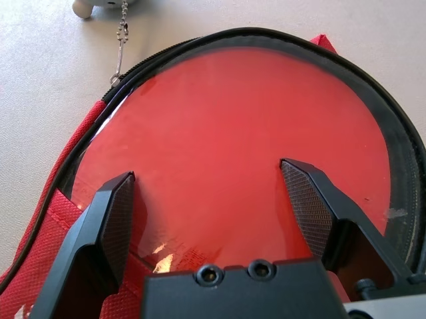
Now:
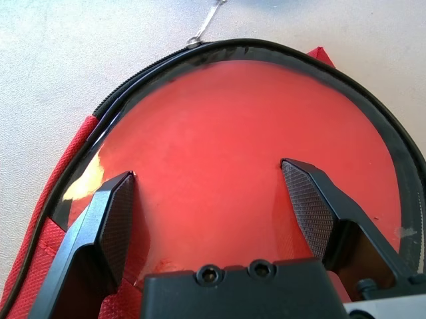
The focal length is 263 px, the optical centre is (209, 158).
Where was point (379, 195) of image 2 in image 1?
[378, 180]
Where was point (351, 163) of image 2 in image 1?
[350, 148]
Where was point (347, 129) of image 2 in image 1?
[348, 116]
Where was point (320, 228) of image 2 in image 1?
on the gripper
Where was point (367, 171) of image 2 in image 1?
[366, 156]
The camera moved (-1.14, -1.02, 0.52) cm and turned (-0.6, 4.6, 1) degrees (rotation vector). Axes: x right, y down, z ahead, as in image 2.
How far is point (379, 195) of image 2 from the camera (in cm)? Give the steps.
In image 1: (378, 180)
Lens distortion: small
Corrected for the turn = (378, 180) rotated by (0.6, -4.6, -1) degrees = (350, 174)
Disparity in x = 350 - 379 = -29 px
Pixels from centre = 350 - 209 = 141 px
Depth = (focal length * move right - pixels from centre * move ahead) / disparity = (263 * (-1.14) - 141 * 0.52) / (-29) = (-299.82 - 73.32) / (-29) = -373.14 / (-29) = 12.9 cm
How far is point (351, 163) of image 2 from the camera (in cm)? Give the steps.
In image 1: (350, 148)
Lens distortion: small
Corrected for the turn = (350, 148) rotated by (0.6, -4.6, -1) degrees = (324, 143)
Disparity in x = 324 - 351 = -27 px
Pixels from centre = 324 - 209 = 115 px
Depth = (focal length * move right - pixels from centre * move ahead) / disparity = (263 * (-1.14) - 115 * 0.52) / (-27) = (-299.82 - 59.8) / (-27) = -359.62 / (-27) = 13.3 cm
